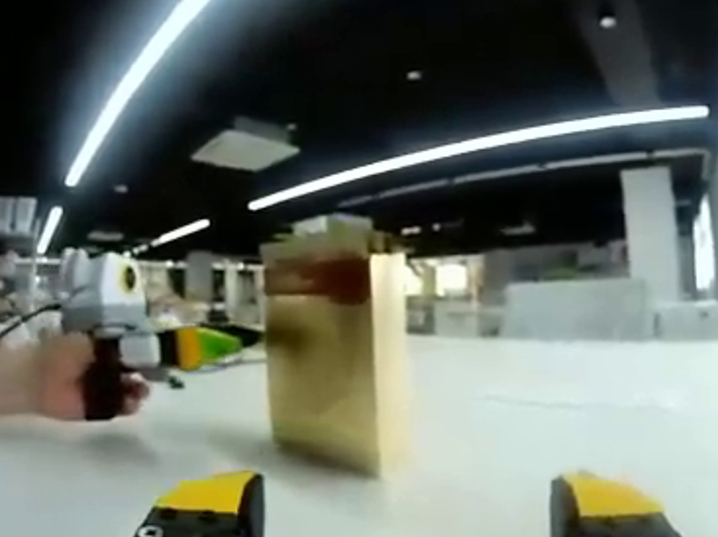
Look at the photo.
ok so the spot at pixel (387,36) and the spot at pixel (605,457), which one is further away from the camera in this shot
Answer in a sentence.
The farther one is the spot at pixel (387,36).
ok so the box @ (338,349) and the spot at pixel (422,173), which one is further away from the camera in this shot
Answer in a sentence.
The farther one is the spot at pixel (422,173).
ok so the spot at pixel (597,110) and the spot at pixel (497,132), which one is further away from the camera in this shot
Answer in a sentence.
The farther one is the spot at pixel (497,132).
ok so the spot at pixel (185,445) and the spot at pixel (385,469), which one is further away from the camera in this shot
Answer in a sentence.
The farther one is the spot at pixel (185,445).
Measure the straight-line distance from the box @ (338,349) to the spot at pixel (185,445). I need it in cm. Tell me briefly.
Straight line: 17 cm.
